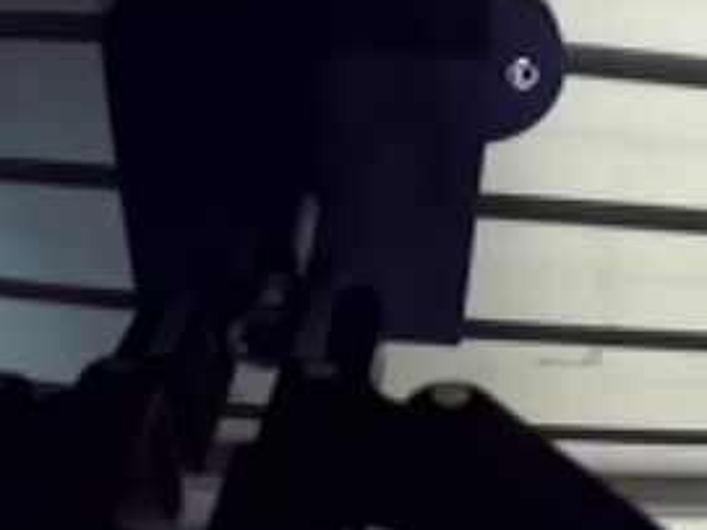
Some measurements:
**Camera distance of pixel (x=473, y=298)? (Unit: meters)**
about 0.310 meters

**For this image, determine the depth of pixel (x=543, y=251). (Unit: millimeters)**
about 295 millimeters

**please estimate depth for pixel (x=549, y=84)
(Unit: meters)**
about 0.248 meters

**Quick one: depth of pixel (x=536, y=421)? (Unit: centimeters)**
about 34.7 centimeters

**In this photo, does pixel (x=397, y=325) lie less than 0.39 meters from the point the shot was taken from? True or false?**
true

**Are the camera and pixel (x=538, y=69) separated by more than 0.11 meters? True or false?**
true

